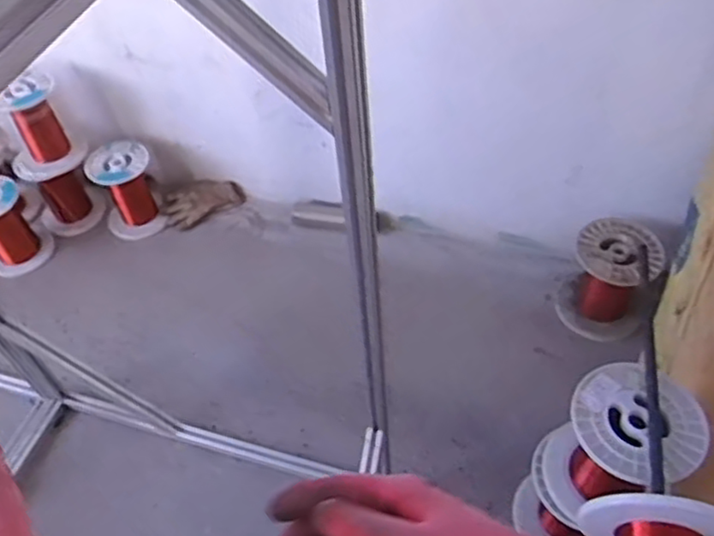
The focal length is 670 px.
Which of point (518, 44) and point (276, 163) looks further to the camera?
point (276, 163)

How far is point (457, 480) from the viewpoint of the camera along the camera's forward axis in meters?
1.43

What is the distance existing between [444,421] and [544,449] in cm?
30.8

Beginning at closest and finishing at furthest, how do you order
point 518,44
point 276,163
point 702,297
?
point 702,297 → point 518,44 → point 276,163

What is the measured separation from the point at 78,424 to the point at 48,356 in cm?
23.7

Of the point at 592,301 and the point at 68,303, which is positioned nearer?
the point at 592,301

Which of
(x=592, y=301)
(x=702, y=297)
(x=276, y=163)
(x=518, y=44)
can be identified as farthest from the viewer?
(x=276, y=163)

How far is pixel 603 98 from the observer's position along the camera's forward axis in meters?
1.43

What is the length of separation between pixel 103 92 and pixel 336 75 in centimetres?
138.1

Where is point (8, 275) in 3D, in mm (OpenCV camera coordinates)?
(-940, 20, 1792)

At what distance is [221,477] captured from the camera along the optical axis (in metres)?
1.41

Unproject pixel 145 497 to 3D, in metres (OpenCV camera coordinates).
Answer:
(-0.450, 0.490, 1.420)

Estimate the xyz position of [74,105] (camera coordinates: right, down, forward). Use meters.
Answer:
(-0.773, -0.445, 1.823)

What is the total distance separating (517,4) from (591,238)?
1.735 ft

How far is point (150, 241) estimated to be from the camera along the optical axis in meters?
1.89

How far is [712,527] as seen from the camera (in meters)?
0.84

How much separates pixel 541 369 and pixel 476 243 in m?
0.37

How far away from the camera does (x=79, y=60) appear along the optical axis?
1715mm

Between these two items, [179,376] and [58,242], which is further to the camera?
[58,242]

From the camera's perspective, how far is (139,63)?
168.7 cm

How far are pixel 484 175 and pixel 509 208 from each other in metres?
0.11

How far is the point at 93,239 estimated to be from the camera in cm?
187.3

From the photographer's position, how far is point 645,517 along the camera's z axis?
881 mm
